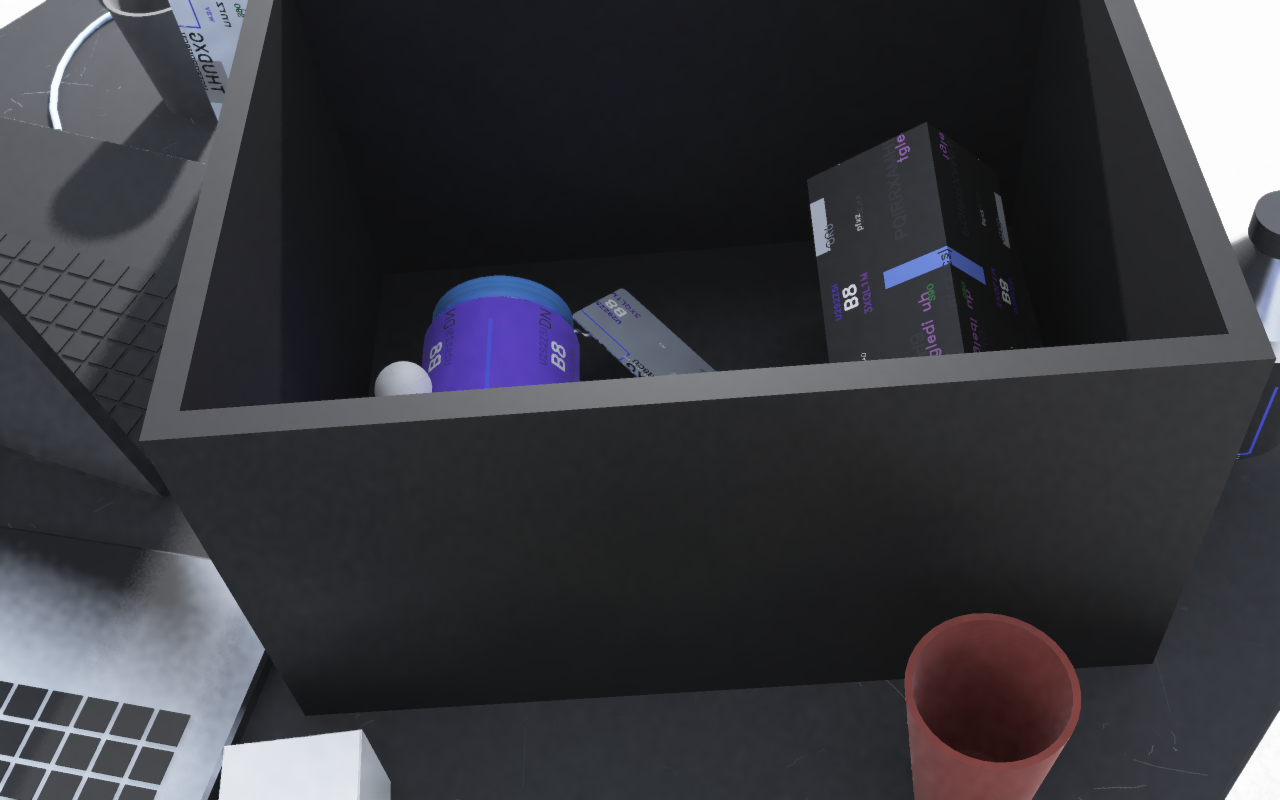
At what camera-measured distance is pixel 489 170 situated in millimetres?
795

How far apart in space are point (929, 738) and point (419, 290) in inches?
17.21

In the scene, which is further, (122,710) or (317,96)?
(317,96)

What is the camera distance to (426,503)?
1.787ft

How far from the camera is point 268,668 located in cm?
69.4

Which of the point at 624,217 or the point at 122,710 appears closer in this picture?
the point at 122,710

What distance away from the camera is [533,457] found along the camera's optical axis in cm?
52.3

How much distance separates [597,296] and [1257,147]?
1261 mm

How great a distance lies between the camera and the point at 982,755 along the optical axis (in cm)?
63.5

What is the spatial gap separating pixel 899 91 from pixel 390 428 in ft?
1.25

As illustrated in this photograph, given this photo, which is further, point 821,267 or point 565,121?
point 565,121

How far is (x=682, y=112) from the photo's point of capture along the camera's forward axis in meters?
0.77

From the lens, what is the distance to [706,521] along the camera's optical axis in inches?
22.00

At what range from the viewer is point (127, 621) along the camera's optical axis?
70.9 centimetres

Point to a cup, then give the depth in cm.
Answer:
(987, 708), 61.0 cm

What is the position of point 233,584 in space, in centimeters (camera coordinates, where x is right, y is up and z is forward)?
(-16.8, -7.6, 58.7)

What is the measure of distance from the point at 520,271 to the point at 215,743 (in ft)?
1.07

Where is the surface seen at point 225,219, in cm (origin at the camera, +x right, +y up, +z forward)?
(-17.0, 7.4, 58.2)
